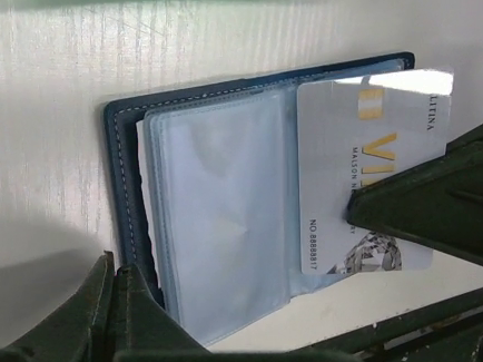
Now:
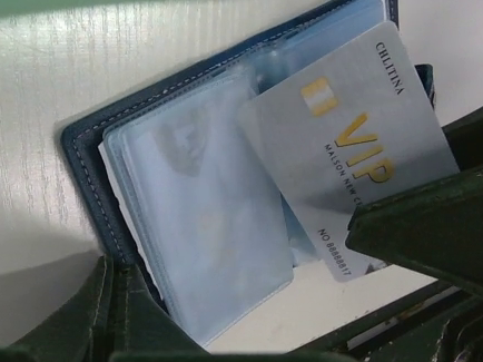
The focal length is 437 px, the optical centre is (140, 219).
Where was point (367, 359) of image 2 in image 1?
[404, 359]
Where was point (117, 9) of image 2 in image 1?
[218, 4]
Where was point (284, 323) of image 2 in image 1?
[331, 308]
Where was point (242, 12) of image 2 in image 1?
[316, 16]
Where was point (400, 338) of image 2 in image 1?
[436, 343]
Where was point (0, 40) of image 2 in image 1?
[127, 20]
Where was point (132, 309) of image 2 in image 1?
on the gripper
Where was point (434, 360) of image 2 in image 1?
out of view
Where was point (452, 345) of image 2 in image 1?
out of view
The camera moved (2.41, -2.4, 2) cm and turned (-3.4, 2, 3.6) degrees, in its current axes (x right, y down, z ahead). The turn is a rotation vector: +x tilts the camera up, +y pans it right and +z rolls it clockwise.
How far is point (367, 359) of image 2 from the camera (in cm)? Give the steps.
Match in image 1: (404, 359)
Lens distortion: small
With the camera's turn undone = (404, 359) rotated by (3.4, -2, -3.6) degrees = (387, 313)
Disparity in y = 313 - 359 = -46 px
Pixels from centre = 313 - 219 = 94 px
Depth = (focal length * move down - pixels from centre * move ahead) / disparity = (437 * (-2.4) - 94 * 2) / (-46) = (-1048.8 - 188) / (-46) = -1236.8 / (-46) = 26.9 cm
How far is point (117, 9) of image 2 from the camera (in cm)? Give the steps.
Match in image 1: (218, 4)
Lens distortion: small
With the camera's turn undone = (218, 4) rotated by (3.4, -2, -3.6) degrees = (190, -32)
Disparity in x = 190 - 117 = 73 px
Pixels from centre = 190 - 140 = 50 px
Depth = (focal length * move right - pixels from centre * move ahead) / disparity = (437 * 2.41 - 50 * 2) / 73 = (1053.17 - 100) / 73 = 953.17 / 73 = 13.1 cm
